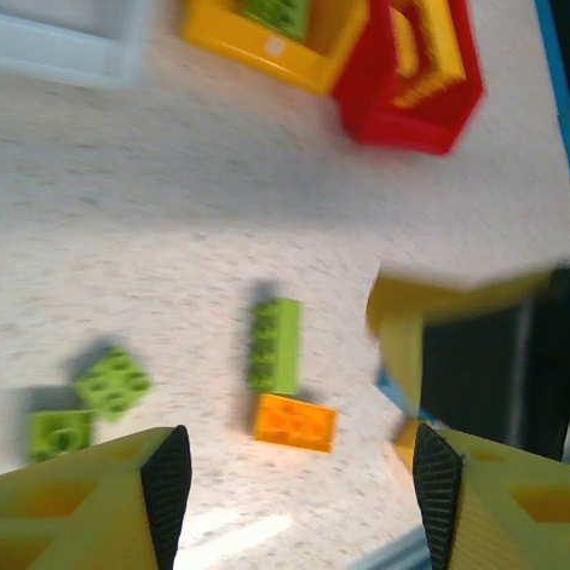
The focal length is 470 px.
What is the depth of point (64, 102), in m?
0.290
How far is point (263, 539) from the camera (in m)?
0.318
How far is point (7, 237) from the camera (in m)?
0.261
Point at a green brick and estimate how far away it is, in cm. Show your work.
Position in the image: (115, 383)
Endpoints: (94, 366), (133, 405)
Apparent span = sqrt((133 - 94)^2 + (405 - 366)^2) = 55 px
Actual span: about 3.1 cm
Distance = focal length * actual span / apparent span = 470 * 3.1 / 55 = 26.5 cm
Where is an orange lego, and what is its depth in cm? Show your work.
Position in the image: (287, 421)
Endpoints: (291, 446), (299, 402)
Apparent span = sqrt((299 - 291)^2 + (446 - 402)^2) = 45 px
Actual span: about 3.0 cm
Distance = focal length * actual span / apparent span = 470 * 3.0 / 45 = 31.3 cm
